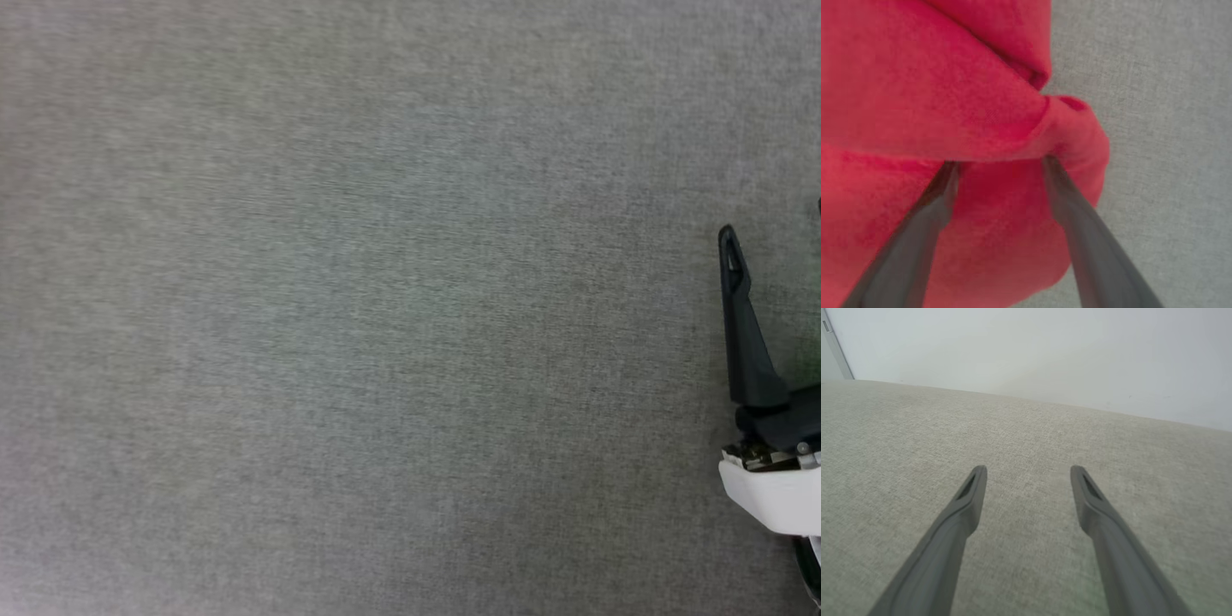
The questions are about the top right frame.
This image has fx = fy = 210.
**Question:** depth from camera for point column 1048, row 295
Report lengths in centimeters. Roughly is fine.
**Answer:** ~12 centimeters

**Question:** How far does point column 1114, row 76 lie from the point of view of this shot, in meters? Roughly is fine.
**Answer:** ~0.11 meters

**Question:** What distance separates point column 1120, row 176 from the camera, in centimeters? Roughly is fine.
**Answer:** ~12 centimeters

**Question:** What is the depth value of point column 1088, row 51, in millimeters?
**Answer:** ~111 millimeters

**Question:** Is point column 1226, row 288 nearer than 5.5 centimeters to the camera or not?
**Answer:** no

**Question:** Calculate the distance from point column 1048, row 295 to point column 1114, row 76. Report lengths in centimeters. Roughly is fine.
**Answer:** ~13 centimeters

